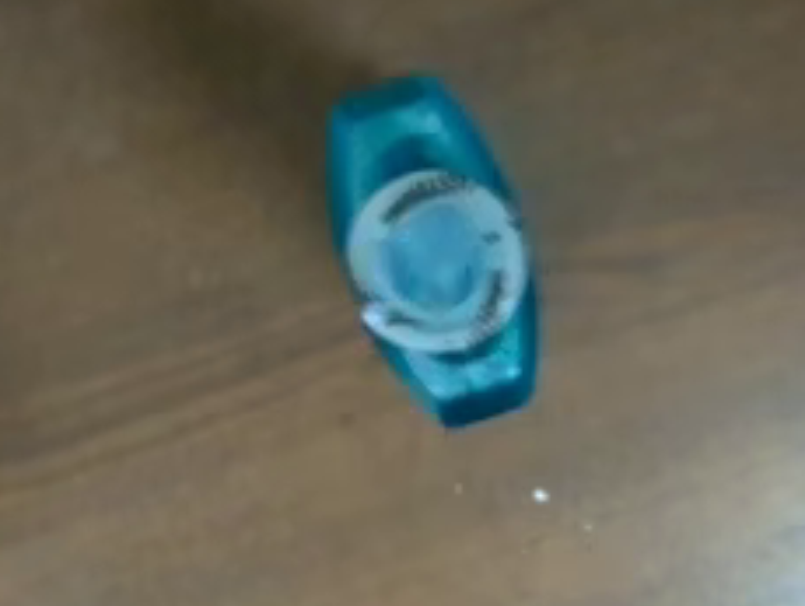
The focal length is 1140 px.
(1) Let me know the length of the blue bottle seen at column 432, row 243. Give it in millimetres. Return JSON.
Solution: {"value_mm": 75}
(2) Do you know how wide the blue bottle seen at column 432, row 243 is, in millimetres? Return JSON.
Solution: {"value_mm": 31}
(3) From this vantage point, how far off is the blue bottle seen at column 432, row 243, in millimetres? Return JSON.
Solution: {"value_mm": 196}
